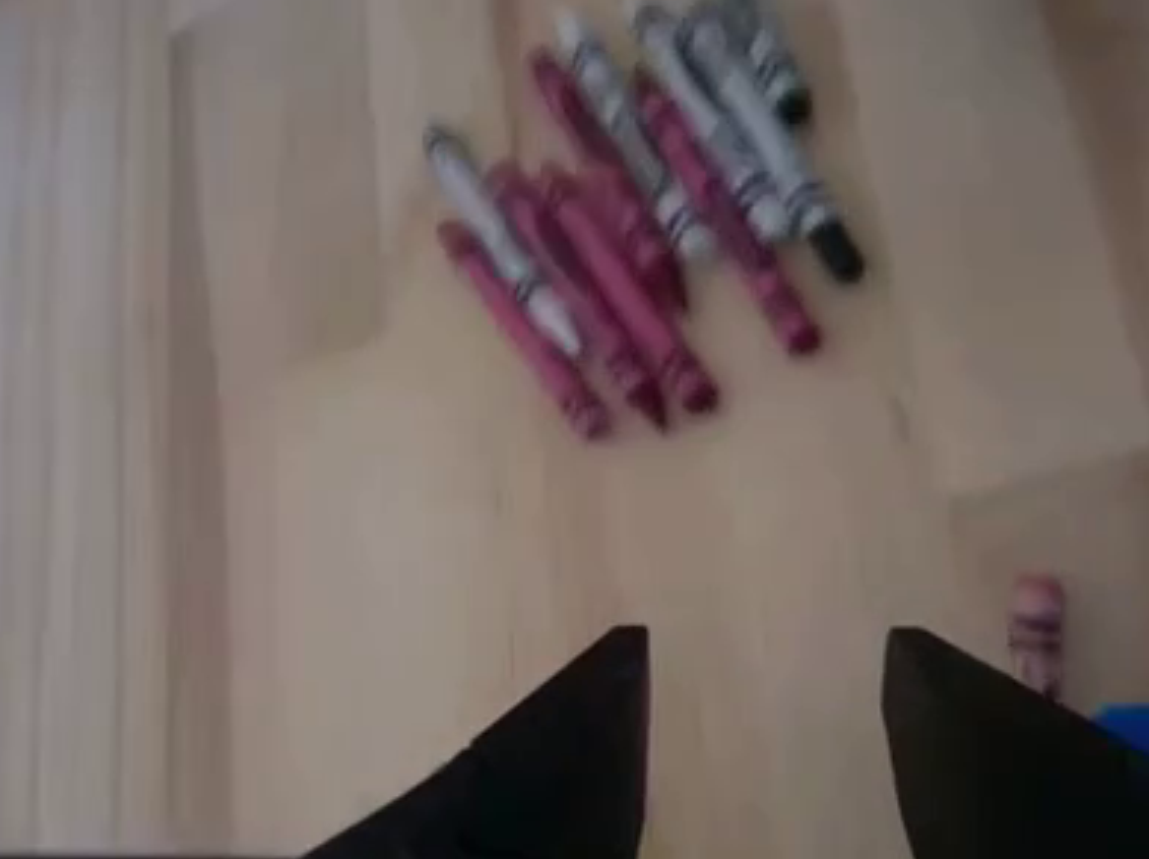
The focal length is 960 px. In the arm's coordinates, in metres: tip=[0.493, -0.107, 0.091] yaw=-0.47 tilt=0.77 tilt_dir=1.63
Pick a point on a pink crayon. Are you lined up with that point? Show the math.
Pink crayon: pixel (553, 370)
Going straight down, the gripper lands at: (943, 728)
Error right in the image ≈ -0.083 m
Error up in the image ≈ 0.087 m
Image right, in the arm's axes = (cos(yaw), sin(yaw)) = (cos(-0.47), sin(-0.47)) = (0.892, -0.453)
Image up, in the arm's axes = (-sin(yaw), cos(yaw)) = (0.453, 0.892)
Move = error right * image right + error up * image up = -0.083 * (0.892, -0.453) + 0.087 * (0.453, 0.892) = (-0.035, 0.115) m
Goal = tip + move = (0.493, -0.107) + (-0.035, 0.115) = (0.458, 0.008) m
Length of the move = sqrt((-0.035)^2 + 0.115^2) = 0.120 m
Lined up (within 0.02 m)? 0.120 >= 0.02, so no
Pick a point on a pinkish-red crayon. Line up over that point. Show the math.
Pinkish-red crayon: pixel (666, 352)
Going straight down, the gripper lands at: (943, 728)
Error right in the image ≈ -0.053 m
Error up in the image ≈ 0.084 m
Image right, in the arm's axes = (cos(yaw), sin(yaw)) = (cos(-0.47), sin(-0.47)) = (0.892, -0.453)
Image up, in the arm's axes = (-sin(yaw), cos(yaw)) = (0.453, 0.892)
Move = error right * image right + error up * image up = -0.053 * (0.892, -0.453) + 0.084 * (0.453, 0.892) = (-0.009, 0.099) m
Goal = tip + move = (0.493, -0.107) + (-0.009, 0.099) = (0.484, -0.008) m
Length of the move = sqrt((-0.009)^2 + 0.099^2) = 0.099 m
Lined up before the move (within 0.02 m)? 0.099 >= 0.02, so no
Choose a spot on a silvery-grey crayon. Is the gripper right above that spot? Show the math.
Silvery-grey crayon: pixel (450, 157)
Going straight down, the gripper lands at: (943, 728)
Error right in the image ≈ -0.117 m
Error up in the image ≈ 0.155 m
Image right, in the arm's axes = (cos(yaw), sin(yaw)) = (cos(-0.47), sin(-0.47)) = (0.892, -0.453)
Image up, in the arm's axes = (-sin(yaw), cos(yaw)) = (0.453, 0.892)
Move = error right * image right + error up * image up = -0.117 * (0.892, -0.453) + 0.155 * (0.453, 0.892) = (-0.034, 0.191) m
Goal = tip + move = (0.493, -0.107) + (-0.034, 0.191) = (0.459, 0.084) m
Length of the move = sqrt((-0.034)^2 + 0.191^2) = 0.194 m
Lined up (within 0.02 m)? 0.194 >= 0.02, so no
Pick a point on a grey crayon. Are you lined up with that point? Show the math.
Grey crayon: pixel (595, 69)
Going straight down, the gripper lands at: (943, 728)
Error right in the image ≈ -0.069 m
Error up in the image ≈ 0.165 m
Image right, in the arm's axes = (cos(yaw), sin(yaw)) = (cos(-0.47), sin(-0.47)) = (0.892, -0.453)
Image up, in the arm's axes = (-sin(yaw), cos(yaw)) = (0.453, 0.892)
Move = error right * image right + error up * image up = -0.069 * (0.892, -0.453) + 0.165 * (0.453, 0.892) = (0.013, 0.178) m
Goal = tip + move = (0.493, -0.107) + (0.013, 0.178) = (0.506, 0.071) m
Length of the move = sqrt(0.013^2 + 0.178^2) = 0.178 m
Lined up (within 0.02 m)? 0.178 >= 0.02, so no
